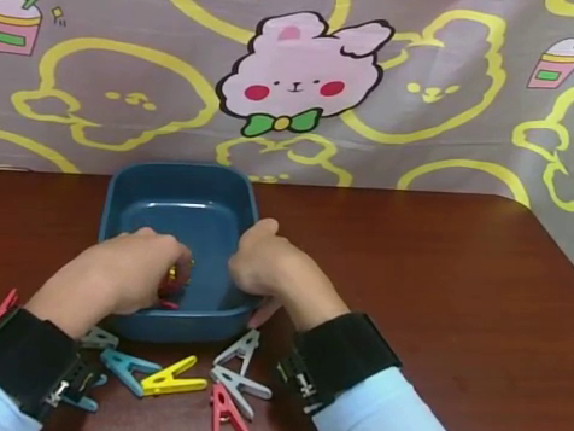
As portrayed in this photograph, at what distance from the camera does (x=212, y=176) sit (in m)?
0.673

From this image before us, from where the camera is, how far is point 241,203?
69.3 centimetres

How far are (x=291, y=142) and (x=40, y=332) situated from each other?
42.8 centimetres

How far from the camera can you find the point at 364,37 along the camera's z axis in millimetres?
616

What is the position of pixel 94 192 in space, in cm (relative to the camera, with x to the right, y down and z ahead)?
(-25.0, -3.2, 72.1)

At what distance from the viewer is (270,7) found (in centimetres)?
56.3

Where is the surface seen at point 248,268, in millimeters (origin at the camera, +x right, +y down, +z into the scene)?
(-34, 50, 503)

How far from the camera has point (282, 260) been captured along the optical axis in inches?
19.34

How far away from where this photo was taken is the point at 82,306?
16.49 inches

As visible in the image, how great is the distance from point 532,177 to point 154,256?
55.3cm

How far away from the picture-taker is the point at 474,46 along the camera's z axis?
2.076 feet

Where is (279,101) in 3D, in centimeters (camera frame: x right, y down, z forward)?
(-0.9, -15.0, 66.7)

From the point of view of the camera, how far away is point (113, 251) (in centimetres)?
46.7

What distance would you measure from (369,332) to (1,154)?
0.522m

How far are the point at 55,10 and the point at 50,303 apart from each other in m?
0.330

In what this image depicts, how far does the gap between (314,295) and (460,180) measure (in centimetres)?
43.1

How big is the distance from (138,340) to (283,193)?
0.322m

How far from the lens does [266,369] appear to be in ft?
1.791
